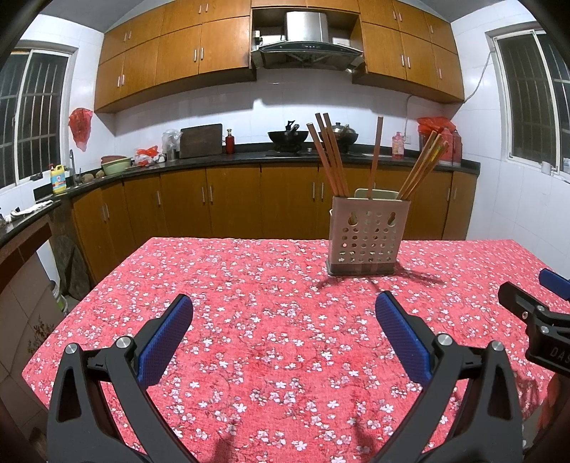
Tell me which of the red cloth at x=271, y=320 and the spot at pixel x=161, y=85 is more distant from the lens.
spot at pixel x=161, y=85

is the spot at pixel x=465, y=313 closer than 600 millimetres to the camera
Yes.

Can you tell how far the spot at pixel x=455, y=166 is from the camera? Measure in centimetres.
145.6

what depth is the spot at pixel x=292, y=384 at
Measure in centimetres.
18.6

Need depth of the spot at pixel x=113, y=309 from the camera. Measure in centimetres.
26.1

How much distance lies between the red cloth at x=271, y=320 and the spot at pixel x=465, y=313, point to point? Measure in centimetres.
31.0

